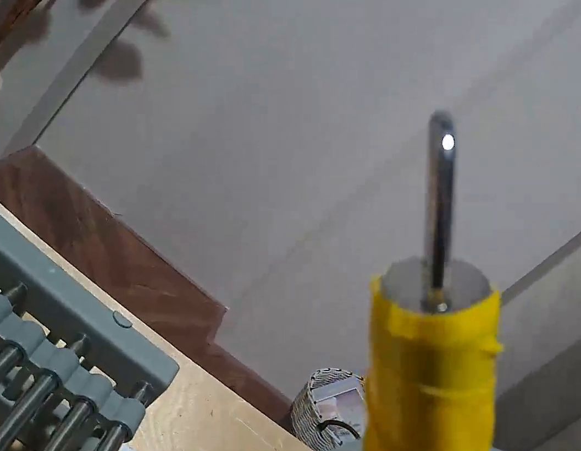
**which is nearer, point (163, 162) or the point at pixel (429, 392)**
point at pixel (429, 392)

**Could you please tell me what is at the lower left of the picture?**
It is a grey plastic frame holding several metal rods, resembling a rack or an abacus.

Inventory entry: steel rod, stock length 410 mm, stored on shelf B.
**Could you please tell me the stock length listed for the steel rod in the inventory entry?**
410 mm

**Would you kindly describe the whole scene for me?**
The view is tilted, with a yellow cylinder topped by a shiny metal piece in the right foreground. At the lower left, a grey rack-like object with metal rods rests on a light wooden surface. Behind them are a plain grey wall with brown trim and a black-and-white patterned container.

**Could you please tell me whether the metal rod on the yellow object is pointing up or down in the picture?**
The metal rod is pointing up in the picture.

**Can you estimate how far point (159, 229) is from the point at pixel (429, 392), in meters? Leave out the unit.**
1.80

**Let me know the depth of point (561, 354). Use meters. Leave out the unit.**
1.79

